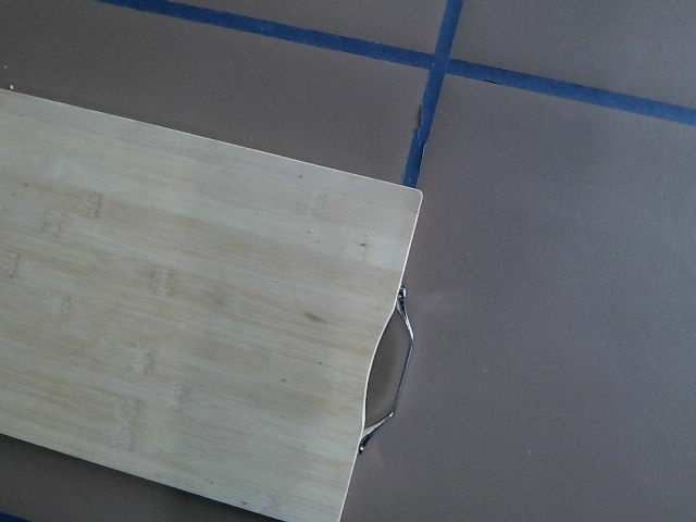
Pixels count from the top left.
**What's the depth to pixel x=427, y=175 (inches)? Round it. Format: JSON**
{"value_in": 14}

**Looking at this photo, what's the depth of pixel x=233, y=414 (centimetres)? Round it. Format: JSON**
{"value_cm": 35}

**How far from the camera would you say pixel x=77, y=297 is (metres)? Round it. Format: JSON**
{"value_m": 0.36}

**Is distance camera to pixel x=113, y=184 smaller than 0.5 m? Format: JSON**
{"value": true}

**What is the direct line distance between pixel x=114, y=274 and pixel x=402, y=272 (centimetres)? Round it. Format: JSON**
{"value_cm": 20}

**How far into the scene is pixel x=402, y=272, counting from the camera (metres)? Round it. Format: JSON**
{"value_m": 0.34}

